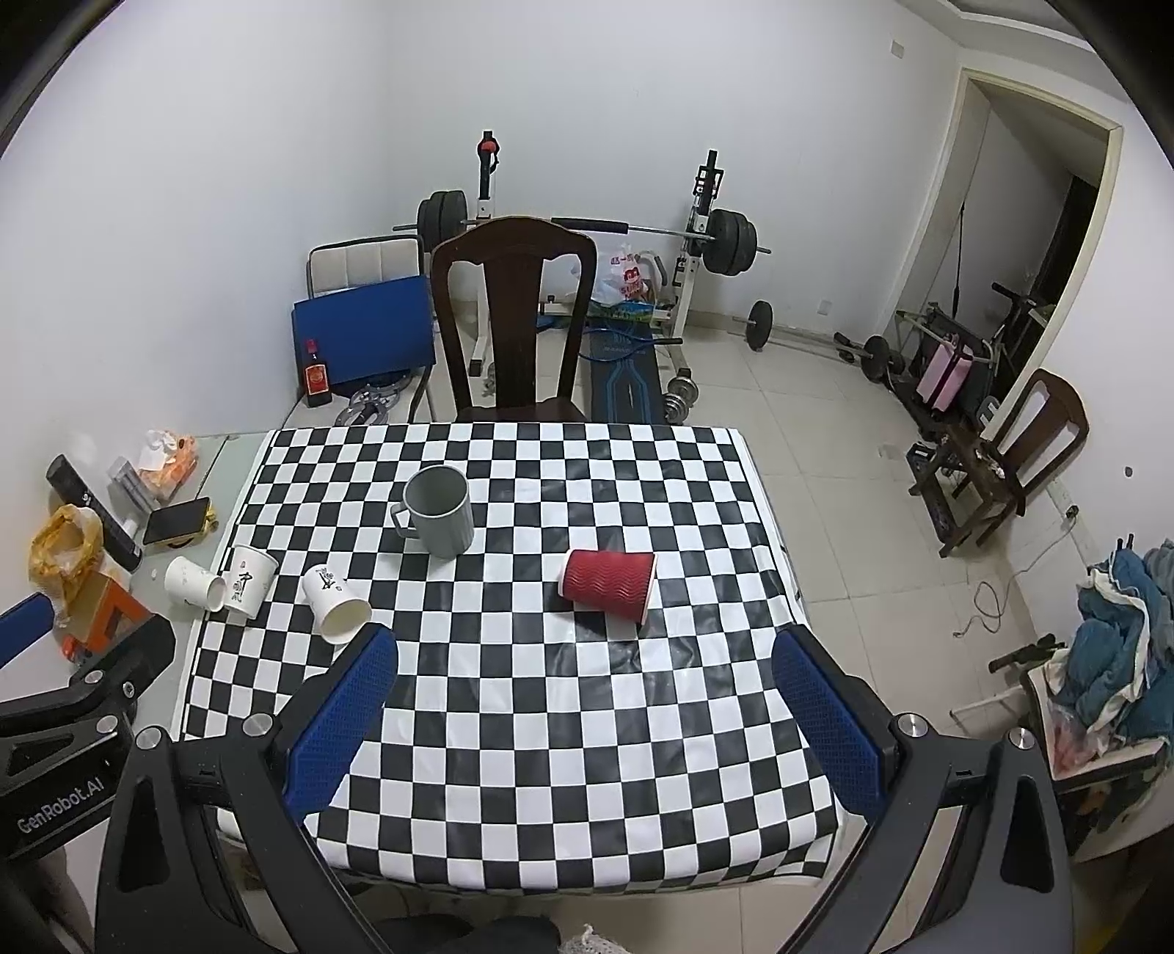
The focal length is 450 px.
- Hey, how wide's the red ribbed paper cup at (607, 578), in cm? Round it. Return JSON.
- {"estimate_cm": 8}
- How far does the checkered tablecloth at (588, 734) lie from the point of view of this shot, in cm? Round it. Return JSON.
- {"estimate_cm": 46}
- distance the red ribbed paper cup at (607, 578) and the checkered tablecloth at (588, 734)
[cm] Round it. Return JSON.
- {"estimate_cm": 18}
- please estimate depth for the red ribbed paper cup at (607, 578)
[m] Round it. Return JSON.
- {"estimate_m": 0.51}
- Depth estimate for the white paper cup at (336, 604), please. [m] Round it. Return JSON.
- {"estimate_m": 0.45}
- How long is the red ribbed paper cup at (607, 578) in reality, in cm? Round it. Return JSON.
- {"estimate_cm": 11}
